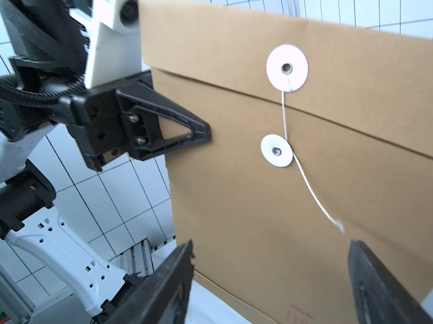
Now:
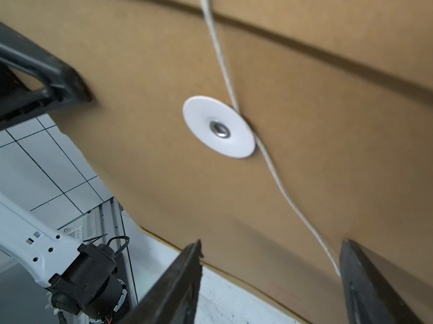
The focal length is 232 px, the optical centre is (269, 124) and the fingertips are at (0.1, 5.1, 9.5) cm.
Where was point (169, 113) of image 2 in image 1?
[252, 145]
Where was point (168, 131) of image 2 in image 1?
[247, 156]
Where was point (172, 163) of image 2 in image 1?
[238, 180]
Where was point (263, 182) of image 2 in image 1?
[295, 183]
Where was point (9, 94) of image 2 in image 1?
[157, 139]
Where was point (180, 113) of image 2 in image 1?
[259, 143]
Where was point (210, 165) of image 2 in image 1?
[265, 176]
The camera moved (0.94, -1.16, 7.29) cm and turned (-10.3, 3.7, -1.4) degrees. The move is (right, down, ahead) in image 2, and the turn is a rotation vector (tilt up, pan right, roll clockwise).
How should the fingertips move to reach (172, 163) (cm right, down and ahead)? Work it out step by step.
Same point in image 1: (238, 180)
Lens distortion: small
With the camera's turn undone = (238, 180) rotated by (10.3, -3.7, 1.4) degrees = (223, 137)
Parallax in x = 223 - 172 = 51 px
Pixels from centre = 223 - 269 = -46 px
Depth = (focal length × move right - pixels from centre × move ahead) / parallax = (232 × 0.94 - (-46) × 7.29) / 51 = (218.08 - (-335.34)) / 51 = 553.42 / 51 = 10.9 cm
Right of the camera = (x - centre x) × depth / focal length = (172 - 269) × 10.9 / 232 = -4.6 cm
Down from the camera = (y - centre y) × depth / focal length = (163 - 124) × 10.9 / 232 = 1.8 cm
Offset = (right, down, depth) - fingertips = (-4.6, 1.8, 10.9) - (0.1, 5.1, 9.5) = (-4.7, -3.3, 1.4) cm
Is that point where the fingertips would close? no
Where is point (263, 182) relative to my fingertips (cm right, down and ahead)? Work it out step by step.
Same point in image 1: (295, 183)
Lens distortion: small
With the camera's turn undone = (295, 183) rotated by (10.3, -3.7, 1.4) degrees = (278, 140)
Parallax in y = 140 - 182 = -42 px
Pixels from centre = 140 - 124 = 16 px
Depth = (focal length × move down - pixels from centre × move ahead) / parallax = (232 × (-1.16) - 16 × 7.29) / (-42) = (-269.12 - 116.64) / (-42) = -385.76 / (-42) = 9.2 cm
Right of the camera = (x - centre x) × depth / focal length = (263 - 269) × 9.2 / 232 = -0.2 cm
Down from the camera = (y - centre y) × depth / focal length = (182 - 124) × 9.2 / 232 = 2.3 cm
Offset = (right, down, depth) - fingertips = (-0.2, 2.3, 9.2) - (0.1, 5.1, 9.5) = (-0.3, -2.8, -0.3) cm
Is that point where the fingertips would close? no
